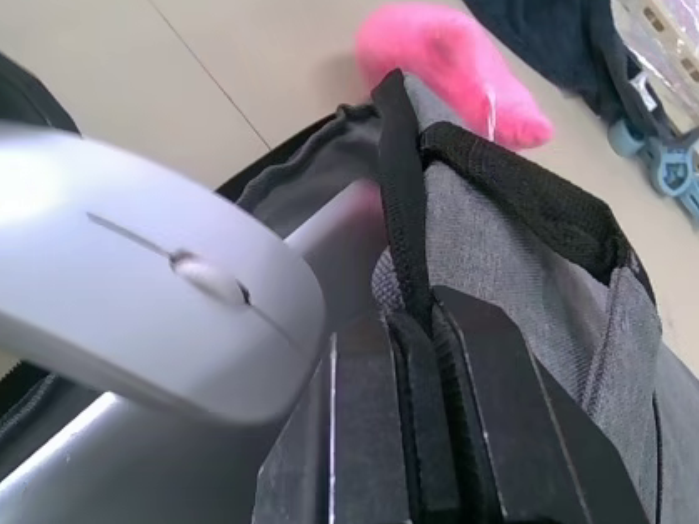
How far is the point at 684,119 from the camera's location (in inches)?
17.69

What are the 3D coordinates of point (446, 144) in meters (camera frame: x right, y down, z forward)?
(0.018, -0.022, 0.125)

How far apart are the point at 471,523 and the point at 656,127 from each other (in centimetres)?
44.0

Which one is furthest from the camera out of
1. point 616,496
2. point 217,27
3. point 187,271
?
point 217,27

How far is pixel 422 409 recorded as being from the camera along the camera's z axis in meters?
0.07

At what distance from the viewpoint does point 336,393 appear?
6.8 cm

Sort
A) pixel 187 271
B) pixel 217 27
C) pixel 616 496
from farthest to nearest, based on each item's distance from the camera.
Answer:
pixel 217 27
pixel 187 271
pixel 616 496

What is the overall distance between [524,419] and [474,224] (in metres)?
0.06

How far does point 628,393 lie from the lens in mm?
108

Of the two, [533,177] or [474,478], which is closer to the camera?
[474,478]

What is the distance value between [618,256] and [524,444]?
0.242 feet

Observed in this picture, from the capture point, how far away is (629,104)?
0.44m

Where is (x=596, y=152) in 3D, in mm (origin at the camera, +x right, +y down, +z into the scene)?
(165, -73, 444)

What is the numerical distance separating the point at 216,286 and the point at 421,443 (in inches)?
2.20

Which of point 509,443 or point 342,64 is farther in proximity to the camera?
point 342,64

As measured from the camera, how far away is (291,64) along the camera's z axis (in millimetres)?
334

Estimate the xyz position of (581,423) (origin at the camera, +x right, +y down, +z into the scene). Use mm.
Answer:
(23, 16, 66)

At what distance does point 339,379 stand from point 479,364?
0.59 inches

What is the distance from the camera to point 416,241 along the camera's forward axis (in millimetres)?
104

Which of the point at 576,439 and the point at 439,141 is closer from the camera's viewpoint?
the point at 576,439

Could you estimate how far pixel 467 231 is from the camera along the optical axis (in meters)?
0.12

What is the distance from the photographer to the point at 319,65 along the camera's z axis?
343 millimetres

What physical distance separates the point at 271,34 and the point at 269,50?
12 mm
